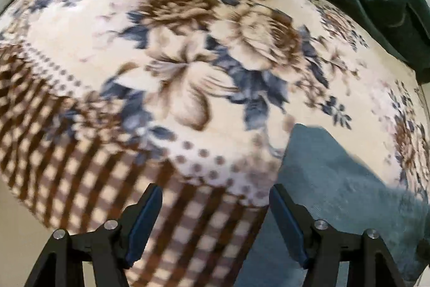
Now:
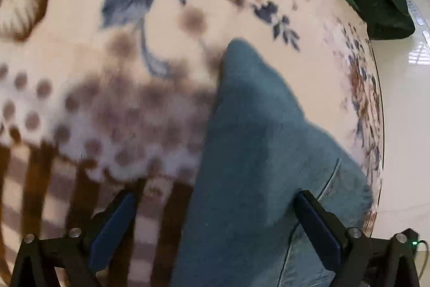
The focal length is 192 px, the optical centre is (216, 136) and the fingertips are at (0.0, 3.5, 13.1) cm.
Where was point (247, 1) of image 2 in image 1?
[317, 101]
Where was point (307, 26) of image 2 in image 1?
[357, 105]
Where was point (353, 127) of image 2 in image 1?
[396, 176]
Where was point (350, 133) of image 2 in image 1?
[393, 181]
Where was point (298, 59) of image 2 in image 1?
[350, 135]
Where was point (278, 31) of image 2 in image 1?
[336, 119]
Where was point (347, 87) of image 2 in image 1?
[391, 144]
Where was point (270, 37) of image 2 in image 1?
[331, 124]
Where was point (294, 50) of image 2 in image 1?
[347, 129]
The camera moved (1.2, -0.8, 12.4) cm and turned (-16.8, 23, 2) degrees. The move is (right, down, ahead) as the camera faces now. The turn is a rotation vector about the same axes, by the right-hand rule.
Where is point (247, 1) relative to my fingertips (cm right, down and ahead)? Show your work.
Same point in image 1: (317, 101)
Lens distortion: too large to triangulate
Depth ≈ 14.5 cm
Right of the camera ≈ 2.9 cm
Down from the camera ≈ -12.6 cm
From the fingertips = (right, down, depth) − fingertips = (2.9, -12.6, 14.5) − (0.0, 3.5, 13.1) = (2.9, -16.1, 1.4) cm
Would the fingertips close on that exact spot? no
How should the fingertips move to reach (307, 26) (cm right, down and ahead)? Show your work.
Same point in image 1: (357, 105)
Lens distortion: too large to triangulate
Depth ≈ 19.8 cm
Right of the camera ≈ 11.8 cm
Down from the camera ≈ -14.2 cm
From the fingertips = (right, down, depth) − fingertips = (11.8, -14.2, 19.8) − (0.0, 3.5, 13.1) = (11.8, -17.7, 6.7) cm
Would the fingertips close on that exact spot? no
